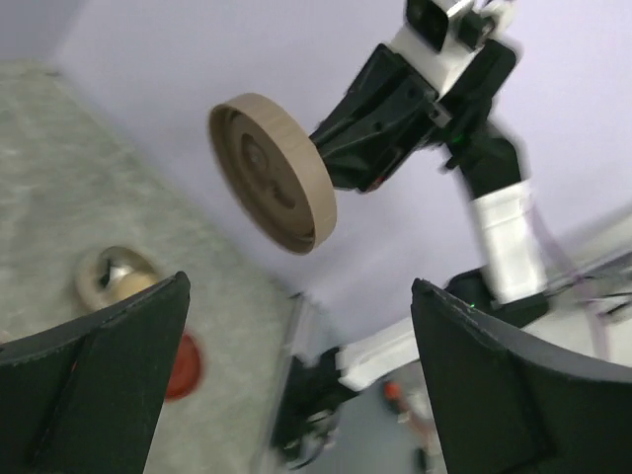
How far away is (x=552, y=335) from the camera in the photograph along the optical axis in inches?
30.86

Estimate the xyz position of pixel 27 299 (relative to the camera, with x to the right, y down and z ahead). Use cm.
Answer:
(-35.3, 7.4, 46.9)

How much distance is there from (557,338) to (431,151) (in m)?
0.46

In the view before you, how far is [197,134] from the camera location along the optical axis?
78.6 cm

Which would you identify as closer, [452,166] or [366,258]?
[452,166]

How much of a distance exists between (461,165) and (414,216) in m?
0.45

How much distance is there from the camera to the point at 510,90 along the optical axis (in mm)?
681

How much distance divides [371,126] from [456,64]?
0.248 feet

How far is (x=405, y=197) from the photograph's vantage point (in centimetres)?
80.0

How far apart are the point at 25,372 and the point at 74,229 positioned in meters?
0.59

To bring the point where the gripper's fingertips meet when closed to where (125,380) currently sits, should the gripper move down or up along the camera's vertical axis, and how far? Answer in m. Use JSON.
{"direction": "down", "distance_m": 0.019}

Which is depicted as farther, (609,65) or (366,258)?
(366,258)

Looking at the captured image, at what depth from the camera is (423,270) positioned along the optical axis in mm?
885

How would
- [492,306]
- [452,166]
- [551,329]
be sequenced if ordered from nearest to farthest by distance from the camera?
[452,166] → [492,306] → [551,329]

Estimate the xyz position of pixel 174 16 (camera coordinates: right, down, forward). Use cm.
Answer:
(-25.0, -39.7, 68.0)

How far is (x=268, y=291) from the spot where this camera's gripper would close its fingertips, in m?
0.72

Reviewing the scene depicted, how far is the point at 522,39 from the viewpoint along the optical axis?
2.099 ft

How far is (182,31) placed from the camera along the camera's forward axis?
0.69 metres

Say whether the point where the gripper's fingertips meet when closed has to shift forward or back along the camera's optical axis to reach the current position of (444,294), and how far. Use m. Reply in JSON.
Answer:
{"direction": "back", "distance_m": 0.028}

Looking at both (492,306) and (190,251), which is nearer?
(492,306)

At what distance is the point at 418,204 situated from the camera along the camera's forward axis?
0.81 meters

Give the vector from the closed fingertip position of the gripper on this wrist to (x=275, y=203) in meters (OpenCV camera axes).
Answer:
(-0.022, -0.043, 0.125)

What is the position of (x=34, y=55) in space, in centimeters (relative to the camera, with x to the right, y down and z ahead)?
(-50.8, -33.3, 69.3)

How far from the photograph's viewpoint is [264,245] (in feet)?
2.96

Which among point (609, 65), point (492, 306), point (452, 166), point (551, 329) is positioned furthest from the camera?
point (551, 329)

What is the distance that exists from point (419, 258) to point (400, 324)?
285 mm

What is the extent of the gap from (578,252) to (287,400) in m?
0.69
